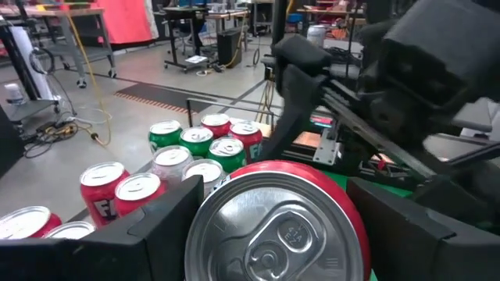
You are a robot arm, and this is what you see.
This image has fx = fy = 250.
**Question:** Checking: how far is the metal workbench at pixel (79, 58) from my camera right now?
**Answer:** 346.7 centimetres

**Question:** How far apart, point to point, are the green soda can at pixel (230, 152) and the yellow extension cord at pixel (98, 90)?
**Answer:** 373.4 centimetres

